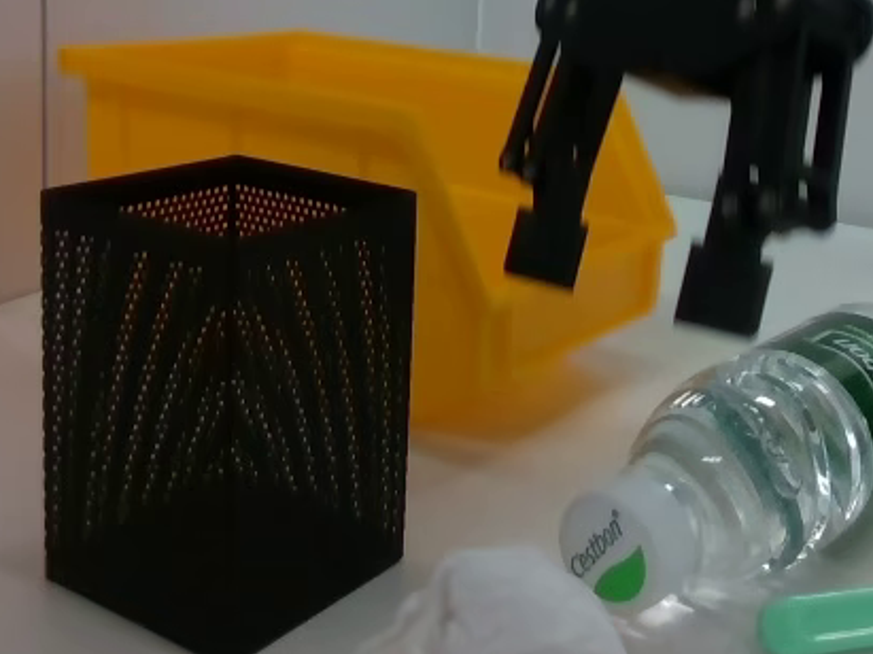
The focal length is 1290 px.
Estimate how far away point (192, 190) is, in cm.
37.6
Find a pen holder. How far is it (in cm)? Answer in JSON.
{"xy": [230, 298], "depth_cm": 30.3}
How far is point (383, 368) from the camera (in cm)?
35.2
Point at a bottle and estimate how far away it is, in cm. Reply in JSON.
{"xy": [774, 449], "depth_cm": 36.0}
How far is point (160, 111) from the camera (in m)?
0.498
